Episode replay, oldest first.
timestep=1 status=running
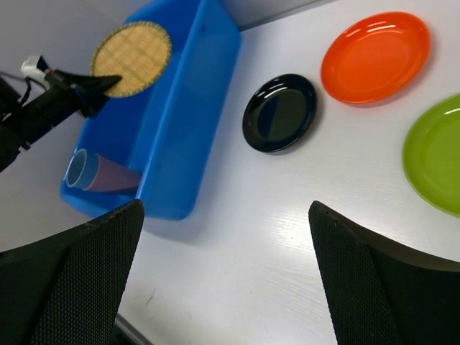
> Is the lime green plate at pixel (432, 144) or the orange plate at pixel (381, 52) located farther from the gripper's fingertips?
The orange plate
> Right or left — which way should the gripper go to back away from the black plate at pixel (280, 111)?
Left
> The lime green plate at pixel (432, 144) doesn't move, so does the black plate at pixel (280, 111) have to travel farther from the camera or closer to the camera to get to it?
Closer
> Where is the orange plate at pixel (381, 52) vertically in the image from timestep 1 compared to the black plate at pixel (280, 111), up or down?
Up
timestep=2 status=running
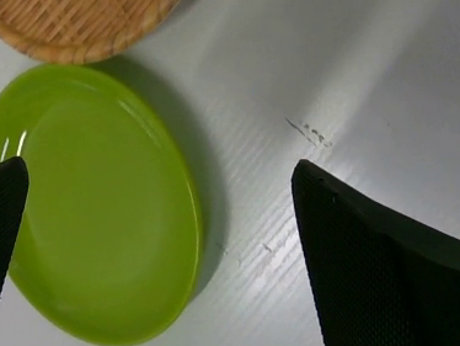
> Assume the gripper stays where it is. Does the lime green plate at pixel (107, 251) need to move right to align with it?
Yes
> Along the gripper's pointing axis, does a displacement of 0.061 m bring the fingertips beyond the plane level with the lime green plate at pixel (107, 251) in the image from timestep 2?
Yes
